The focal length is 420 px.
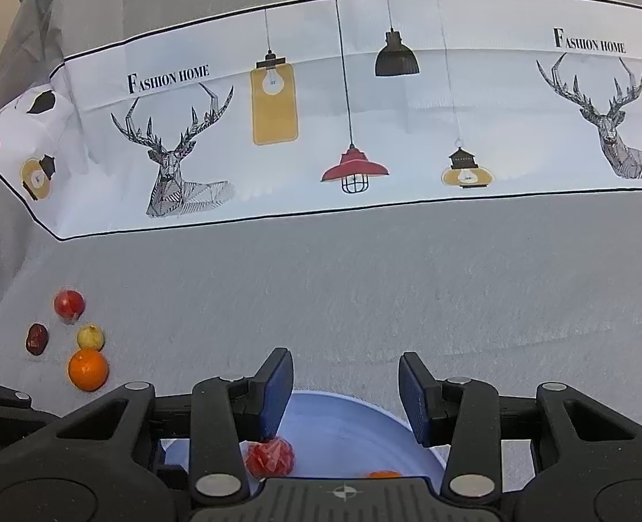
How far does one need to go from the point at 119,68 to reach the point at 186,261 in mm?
339

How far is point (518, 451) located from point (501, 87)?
1.518 feet

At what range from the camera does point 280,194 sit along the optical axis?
52.0cm

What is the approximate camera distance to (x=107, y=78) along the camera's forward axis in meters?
0.552

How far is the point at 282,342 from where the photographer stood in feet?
1.138

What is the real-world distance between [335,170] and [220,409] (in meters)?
0.462

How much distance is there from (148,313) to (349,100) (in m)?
0.355

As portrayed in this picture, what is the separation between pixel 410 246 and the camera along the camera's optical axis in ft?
1.368

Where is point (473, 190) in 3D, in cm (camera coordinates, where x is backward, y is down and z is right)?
(-47.3, -8.1, 17.5)

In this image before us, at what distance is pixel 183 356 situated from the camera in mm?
348

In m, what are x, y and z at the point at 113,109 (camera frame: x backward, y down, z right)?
(-0.569, -0.225, -0.312)

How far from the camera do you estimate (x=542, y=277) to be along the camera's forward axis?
14.07 inches

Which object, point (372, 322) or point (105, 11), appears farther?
point (105, 11)

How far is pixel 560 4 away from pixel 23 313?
2.625ft

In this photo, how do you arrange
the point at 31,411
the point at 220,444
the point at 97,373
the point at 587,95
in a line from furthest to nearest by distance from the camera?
the point at 587,95
the point at 97,373
the point at 31,411
the point at 220,444

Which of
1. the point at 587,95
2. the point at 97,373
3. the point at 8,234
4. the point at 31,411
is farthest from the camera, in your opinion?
the point at 587,95

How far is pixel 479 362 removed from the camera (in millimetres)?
302

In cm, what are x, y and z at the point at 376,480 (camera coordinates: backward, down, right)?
(-5.8, 3.3, 0.8)

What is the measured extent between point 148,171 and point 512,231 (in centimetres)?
47.8

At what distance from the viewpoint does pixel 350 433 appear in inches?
10.34

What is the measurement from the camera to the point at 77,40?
20.73 inches

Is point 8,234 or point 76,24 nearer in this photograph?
point 8,234

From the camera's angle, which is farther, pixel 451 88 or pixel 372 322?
pixel 451 88
